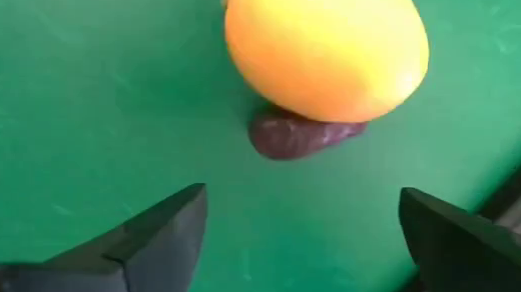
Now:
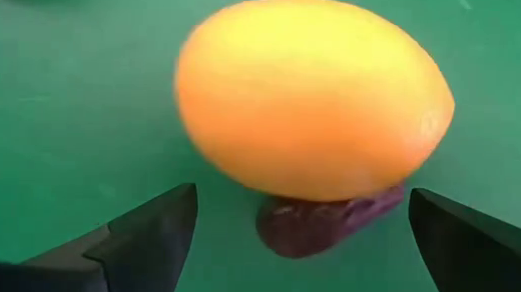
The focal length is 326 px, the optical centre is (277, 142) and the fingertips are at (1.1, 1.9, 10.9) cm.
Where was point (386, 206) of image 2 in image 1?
[350, 134]
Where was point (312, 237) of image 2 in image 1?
[294, 146]
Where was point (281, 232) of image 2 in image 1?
[273, 138]
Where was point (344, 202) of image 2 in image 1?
[323, 124]
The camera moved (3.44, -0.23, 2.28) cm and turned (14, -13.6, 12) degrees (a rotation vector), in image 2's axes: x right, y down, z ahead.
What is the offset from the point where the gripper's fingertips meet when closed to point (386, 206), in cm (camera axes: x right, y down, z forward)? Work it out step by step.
Same point in image 1: (350, 134)
Lens distortion: small
Without the rotation = (350, 134) rotated by (-14, 13.6, -12) degrees = (445, 192)
Disparity in x = 445 - 386 = 59 px
Pixels from centre = 445 - 277 = 168 px
Depth = (focal length * move right - pixels from centre * move ahead) / disparity = (326 * 3.44 - 168 * 2.28) / 59 = (1121.44 - 383.04) / 59 = 738.4 / 59 = 12.5 cm
Right of the camera = (x - centre x) * depth / focal length = (386 - 277) * 12.5 / 326 = 4.2 cm
Down from the camera = (y - centre y) * depth / focal length = (206 - 142) * 12.5 / 326 = 2.5 cm
From the fingertips = (right, down, depth) - fingertips = (4.2, 2.5, 12.5) - (1.1, 1.9, 10.9) = (3.1, 0.6, 1.6) cm
Is that point where the fingertips would close? maybe
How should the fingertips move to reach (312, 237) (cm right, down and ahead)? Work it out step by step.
Same point in image 1: (294, 146)
Lens distortion: small
Without the rotation = (294, 146) rotated by (-14, 13.6, -12) degrees = (385, 217)
Disparity in x = 385 - 312 = 73 px
Pixels from centre = 385 - 277 = 108 px
Depth = (focal length * move right - pixels from centre * move ahead) / disparity = (326 * 3.44 - 108 * 2.28) / 73 = (1121.44 - 246.24) / 73 = 875.2 / 73 = 12.0 cm
Right of the camera = (x - centre x) * depth / focal length = (312 - 277) * 12.0 / 326 = 1.3 cm
Down from the camera = (y - centre y) * depth / focal length = (237 - 142) * 12.0 / 326 = 3.5 cm
From the fingertips = (right, down, depth) - fingertips = (1.3, 3.5, 12.0) - (1.1, 1.9, 10.9) = (0.2, 1.6, 1.1) cm
Is that point where the fingertips would close? no
